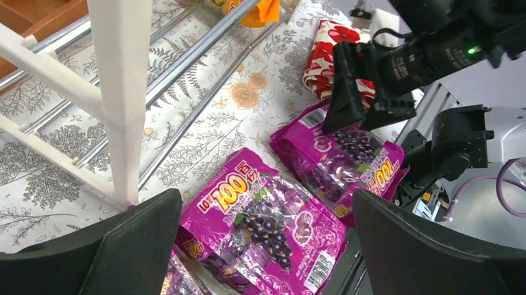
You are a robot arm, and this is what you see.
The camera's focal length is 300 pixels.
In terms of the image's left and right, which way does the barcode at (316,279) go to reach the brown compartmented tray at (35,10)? left
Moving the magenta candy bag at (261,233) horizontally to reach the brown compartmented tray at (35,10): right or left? left
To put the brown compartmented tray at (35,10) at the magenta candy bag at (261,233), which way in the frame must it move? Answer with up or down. down
